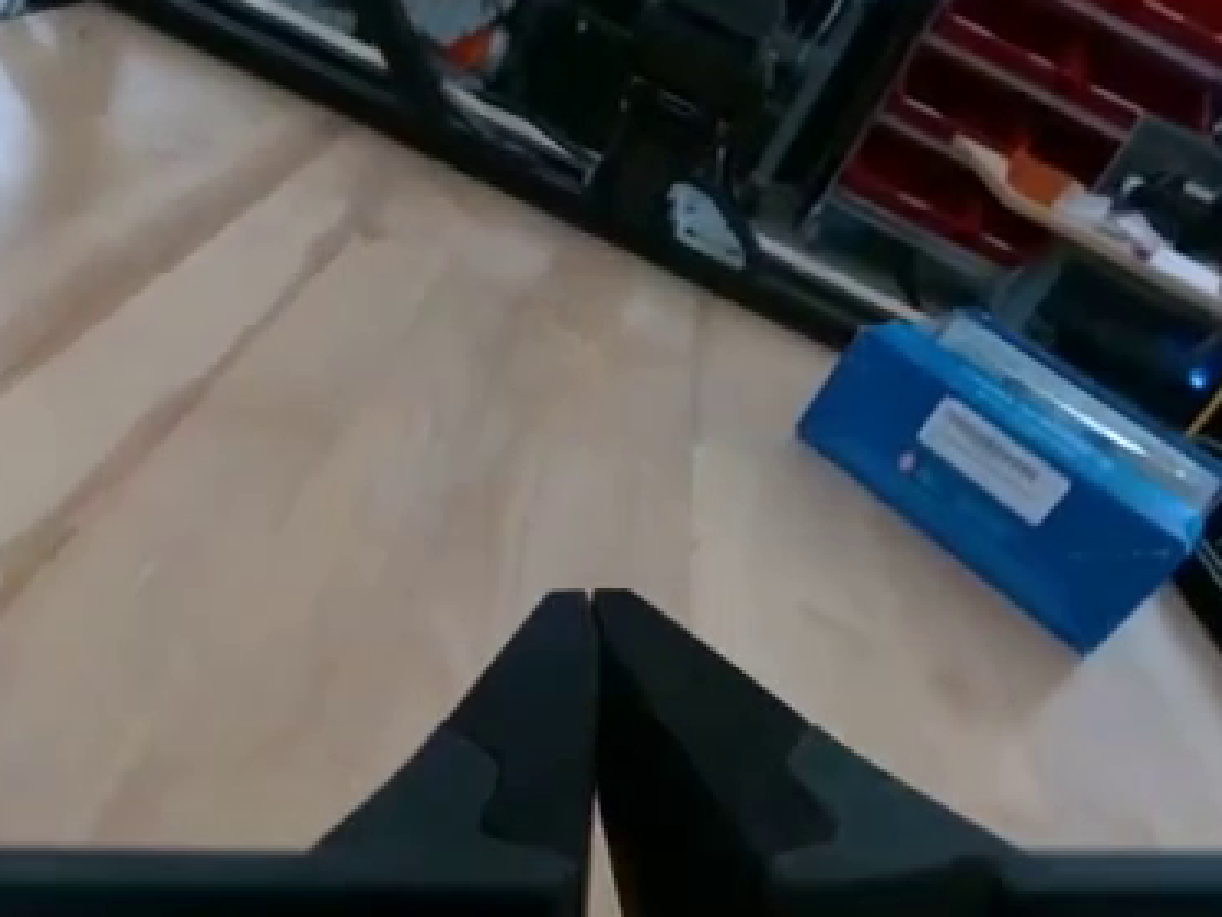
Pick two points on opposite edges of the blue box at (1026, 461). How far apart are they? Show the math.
Actual size ≈ 16.2 cm
Edge pixels: (862, 336), (1170, 572)
Size in the image = √((1170 − 862)² + (572 − 336)²) = 388 px
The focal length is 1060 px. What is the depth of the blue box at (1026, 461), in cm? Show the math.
Depth = focal length × actual size ÷ size in the image = 1060 × 16.2 ÷ 388 = 44.3 cm
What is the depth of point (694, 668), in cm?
8.4
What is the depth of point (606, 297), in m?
0.583
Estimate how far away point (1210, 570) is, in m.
0.555
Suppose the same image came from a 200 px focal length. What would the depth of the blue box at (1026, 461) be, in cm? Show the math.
Depth = focal length × actual size ÷ size in the image = 200 × 16.2 ÷ 388 = 8.4 cm
